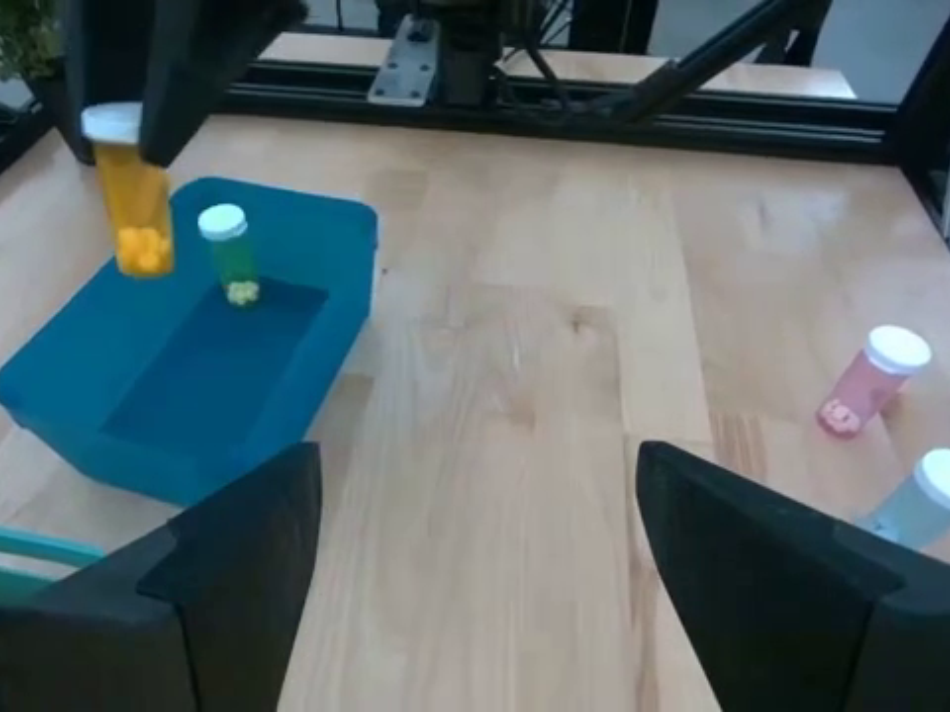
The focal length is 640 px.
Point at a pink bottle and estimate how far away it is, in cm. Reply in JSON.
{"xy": [897, 353], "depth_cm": 29.6}
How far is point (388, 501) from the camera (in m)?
0.316
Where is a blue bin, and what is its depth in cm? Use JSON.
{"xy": [167, 384], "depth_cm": 36.6}
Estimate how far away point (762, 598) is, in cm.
7.3
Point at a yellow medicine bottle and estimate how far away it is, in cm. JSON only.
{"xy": [131, 178], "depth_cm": 23.2}
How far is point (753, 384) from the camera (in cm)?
36.4
